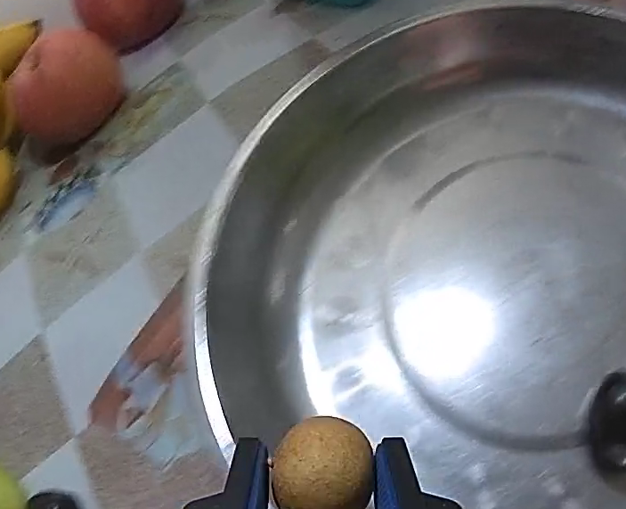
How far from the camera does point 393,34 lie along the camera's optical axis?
0.21 m

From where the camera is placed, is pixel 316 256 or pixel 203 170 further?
pixel 203 170

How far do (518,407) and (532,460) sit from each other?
18 mm

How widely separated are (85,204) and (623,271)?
256 mm

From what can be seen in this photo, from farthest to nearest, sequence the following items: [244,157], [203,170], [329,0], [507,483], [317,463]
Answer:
[329,0]
[203,170]
[244,157]
[507,483]
[317,463]

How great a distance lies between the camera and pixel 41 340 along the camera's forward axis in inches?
9.58

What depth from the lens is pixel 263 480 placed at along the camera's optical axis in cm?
10.3

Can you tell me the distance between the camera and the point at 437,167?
209 millimetres

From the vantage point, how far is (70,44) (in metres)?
0.28

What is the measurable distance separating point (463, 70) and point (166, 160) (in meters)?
0.15

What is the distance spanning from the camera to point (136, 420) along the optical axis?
0.673 ft

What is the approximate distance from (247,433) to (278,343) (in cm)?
3.7

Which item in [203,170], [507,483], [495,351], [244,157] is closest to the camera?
[507,483]

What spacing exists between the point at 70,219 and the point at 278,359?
0.16m

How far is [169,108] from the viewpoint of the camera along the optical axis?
288 mm

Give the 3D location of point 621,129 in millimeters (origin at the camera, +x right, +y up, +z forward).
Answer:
(118, 51, 184)

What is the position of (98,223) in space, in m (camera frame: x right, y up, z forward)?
(-0.110, 0.018, 0.265)

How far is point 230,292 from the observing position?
19.0cm

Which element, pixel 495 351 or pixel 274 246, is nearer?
pixel 495 351

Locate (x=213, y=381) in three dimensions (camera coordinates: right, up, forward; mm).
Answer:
(-32, -40, 169)

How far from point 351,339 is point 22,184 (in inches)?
10.05

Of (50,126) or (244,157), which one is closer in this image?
(244,157)

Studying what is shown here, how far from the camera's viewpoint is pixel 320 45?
0.27m
